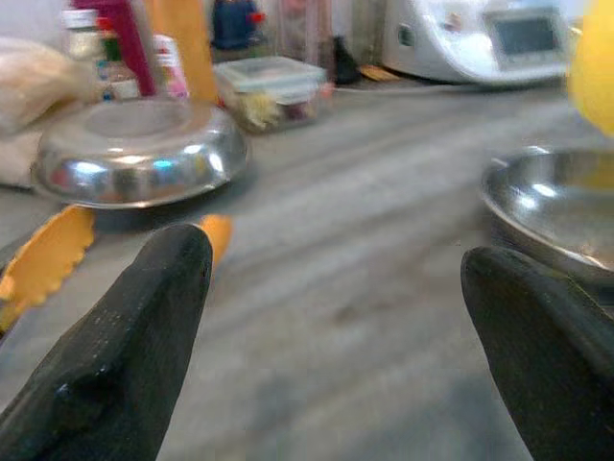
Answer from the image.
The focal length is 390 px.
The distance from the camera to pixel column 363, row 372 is 175 millimetres.
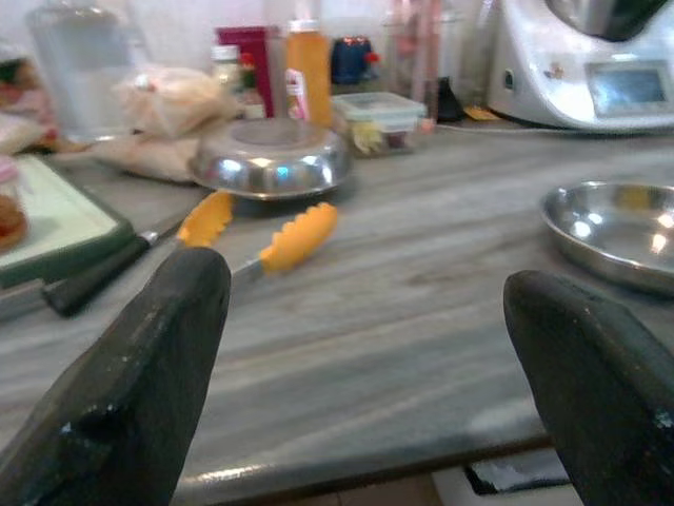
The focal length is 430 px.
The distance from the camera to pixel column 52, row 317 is 273 millimetres.
